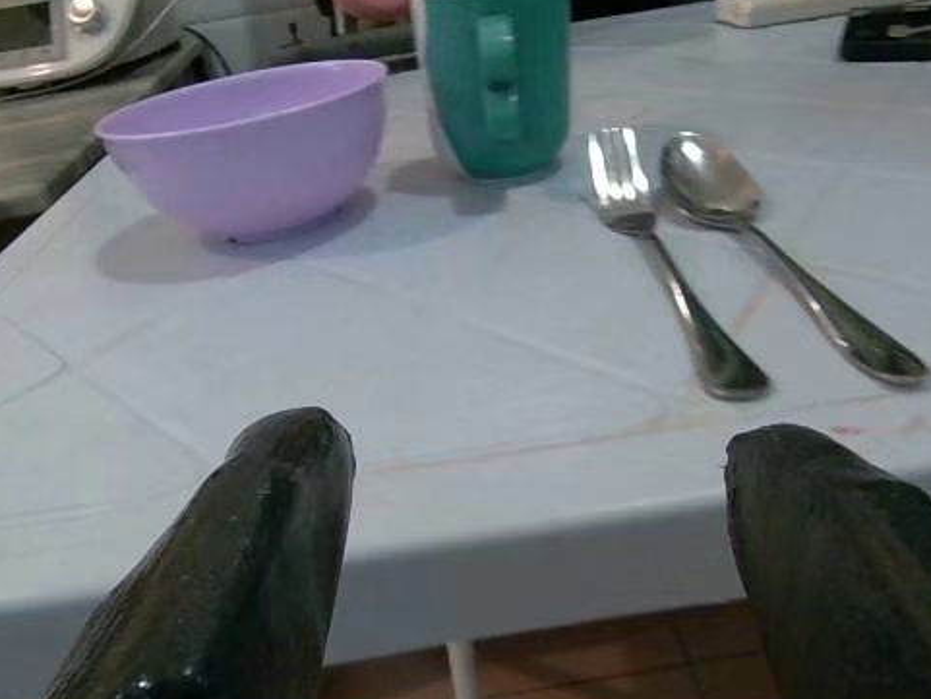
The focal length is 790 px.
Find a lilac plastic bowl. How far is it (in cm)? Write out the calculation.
Location: (252, 153)
Endpoints: (135, 183), (384, 125)
Span in pixels = sqrt((384 - 135)**2 + (183 - 125)**2) = 256 px
Actual span ~ 12.0 cm
Distance from the camera = focal length * actual span / span in pixels = 790 * 12.0 / 256 = 37.0 cm
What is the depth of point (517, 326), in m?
0.29
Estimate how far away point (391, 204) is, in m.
0.42
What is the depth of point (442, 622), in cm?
21.3
